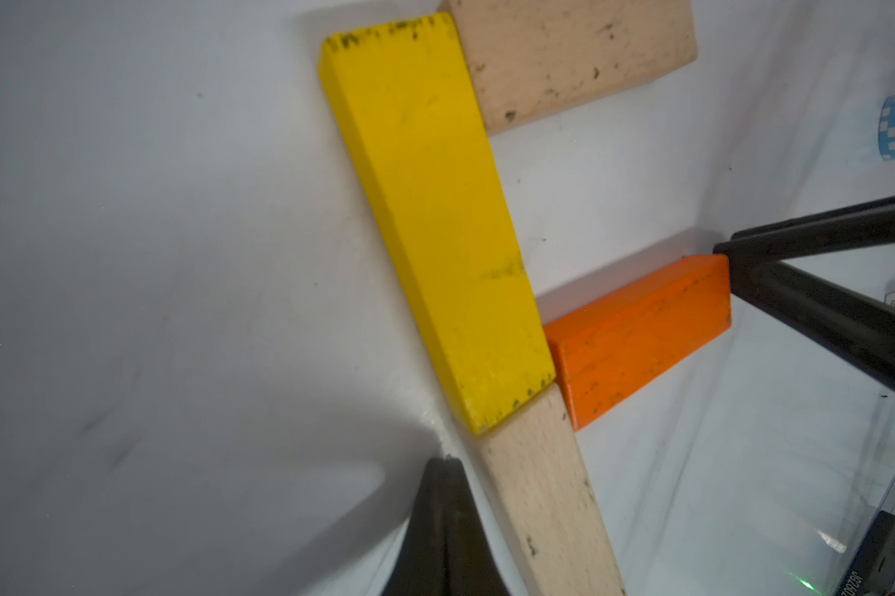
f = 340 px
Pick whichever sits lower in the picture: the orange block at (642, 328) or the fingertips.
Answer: The fingertips are lower in the picture.
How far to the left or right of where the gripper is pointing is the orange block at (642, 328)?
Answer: Best guess: 6.5 centimetres to the right.
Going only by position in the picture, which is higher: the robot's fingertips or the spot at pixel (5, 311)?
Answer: In the picture, the spot at pixel (5, 311) appears higher than the robot's fingertips.
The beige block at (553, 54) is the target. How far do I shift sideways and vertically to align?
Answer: 2.7 centimetres to the right and 9.9 centimetres up in the gripper's frame.
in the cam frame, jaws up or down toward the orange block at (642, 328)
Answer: Head up to aim at the orange block at (642, 328).
